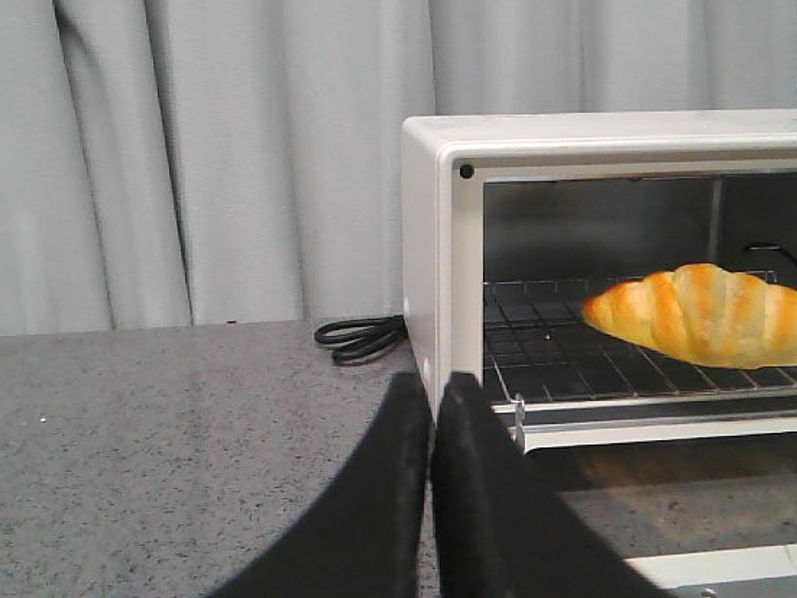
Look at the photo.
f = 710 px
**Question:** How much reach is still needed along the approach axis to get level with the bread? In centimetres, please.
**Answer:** 25.6 cm

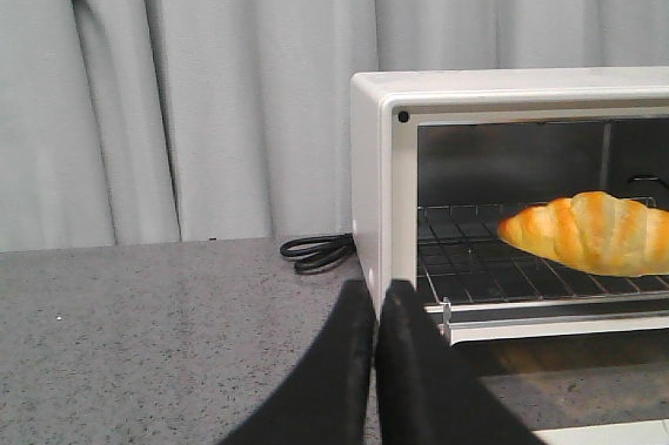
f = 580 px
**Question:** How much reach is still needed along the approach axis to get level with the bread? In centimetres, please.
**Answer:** 25.5 cm

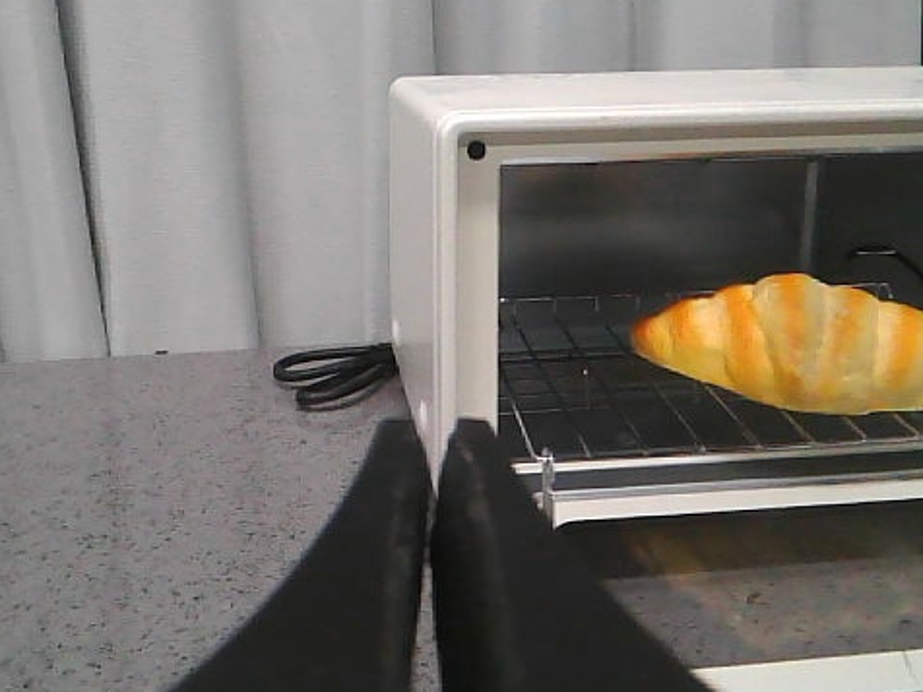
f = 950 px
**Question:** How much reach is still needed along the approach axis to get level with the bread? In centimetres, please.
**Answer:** 25.5 cm

